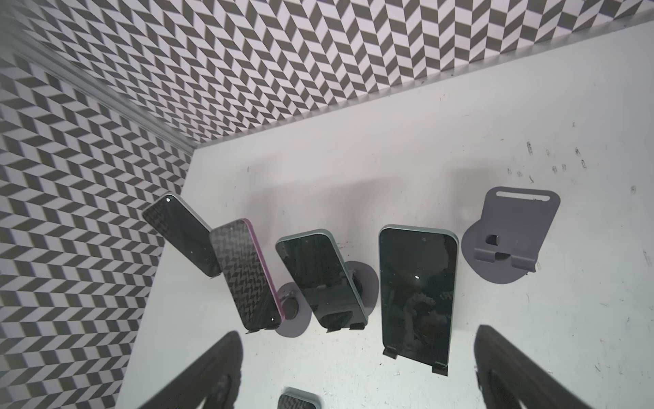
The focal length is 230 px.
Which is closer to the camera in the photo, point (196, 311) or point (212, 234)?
point (212, 234)

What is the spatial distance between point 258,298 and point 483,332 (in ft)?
0.930

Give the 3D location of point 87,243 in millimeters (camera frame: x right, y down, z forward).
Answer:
(-589, 60, 515)

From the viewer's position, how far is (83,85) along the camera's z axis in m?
0.507

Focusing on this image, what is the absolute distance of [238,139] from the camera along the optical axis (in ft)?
1.964

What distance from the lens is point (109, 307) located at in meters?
0.539

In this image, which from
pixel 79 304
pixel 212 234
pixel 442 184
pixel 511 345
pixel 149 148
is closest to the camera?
pixel 511 345

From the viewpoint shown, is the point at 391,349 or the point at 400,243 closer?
the point at 400,243

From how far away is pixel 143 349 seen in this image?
49.8 cm

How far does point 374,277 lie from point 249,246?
0.184 meters

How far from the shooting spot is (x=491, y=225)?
24.0 centimetres

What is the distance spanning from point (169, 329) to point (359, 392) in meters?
0.434

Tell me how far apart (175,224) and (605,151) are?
0.608 m

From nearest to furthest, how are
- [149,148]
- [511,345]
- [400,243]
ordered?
[511,345]
[400,243]
[149,148]

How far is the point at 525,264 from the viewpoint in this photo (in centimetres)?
24.0

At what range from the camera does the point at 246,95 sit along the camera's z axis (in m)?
0.507

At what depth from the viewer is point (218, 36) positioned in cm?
39.6

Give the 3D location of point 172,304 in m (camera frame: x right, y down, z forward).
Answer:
(-0.394, 0.188, 0.509)

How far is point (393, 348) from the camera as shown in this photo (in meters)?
0.254

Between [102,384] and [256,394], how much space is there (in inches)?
17.44

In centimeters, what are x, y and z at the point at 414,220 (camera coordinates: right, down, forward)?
(10.3, 0.7, 35.6)

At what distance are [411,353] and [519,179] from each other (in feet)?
0.861

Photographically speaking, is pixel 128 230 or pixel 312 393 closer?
pixel 312 393
